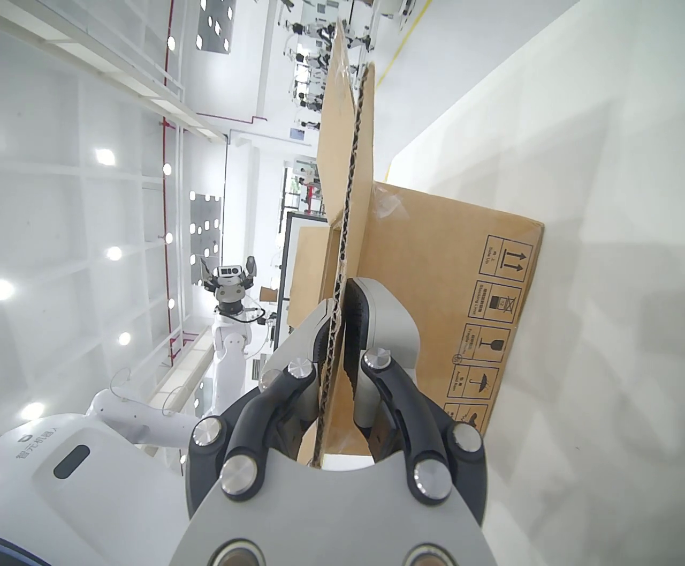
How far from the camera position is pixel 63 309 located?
3.728 meters

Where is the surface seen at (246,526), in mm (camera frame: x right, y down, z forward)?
(-22, 56, 60)

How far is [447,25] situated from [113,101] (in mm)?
5235

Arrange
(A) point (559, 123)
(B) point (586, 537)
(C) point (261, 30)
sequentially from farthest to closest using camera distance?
1. (C) point (261, 30)
2. (A) point (559, 123)
3. (B) point (586, 537)

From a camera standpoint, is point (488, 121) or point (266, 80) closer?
point (488, 121)

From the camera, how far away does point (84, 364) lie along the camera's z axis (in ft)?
13.662

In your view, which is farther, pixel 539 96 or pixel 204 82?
pixel 204 82

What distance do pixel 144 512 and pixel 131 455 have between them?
0.101 m

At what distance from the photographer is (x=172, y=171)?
18.424 feet

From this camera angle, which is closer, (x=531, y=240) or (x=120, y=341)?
(x=531, y=240)

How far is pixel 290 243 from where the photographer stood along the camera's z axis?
106.3 cm

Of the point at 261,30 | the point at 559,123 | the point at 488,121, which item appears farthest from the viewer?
the point at 261,30

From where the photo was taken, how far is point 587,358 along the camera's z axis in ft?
0.579

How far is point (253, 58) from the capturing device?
16.316 ft

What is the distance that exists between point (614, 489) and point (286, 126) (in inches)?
258.49

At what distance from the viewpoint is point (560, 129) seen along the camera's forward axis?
8.47 inches

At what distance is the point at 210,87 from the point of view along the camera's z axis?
5.195 meters

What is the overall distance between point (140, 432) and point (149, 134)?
6444 mm

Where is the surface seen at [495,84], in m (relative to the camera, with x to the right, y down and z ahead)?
(0.199, -0.260, 0.318)

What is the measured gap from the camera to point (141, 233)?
5.129m

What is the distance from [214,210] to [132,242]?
180.9 cm

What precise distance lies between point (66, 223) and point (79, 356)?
2.068 meters

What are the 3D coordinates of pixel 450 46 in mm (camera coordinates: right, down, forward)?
(748, -1632, 1662)
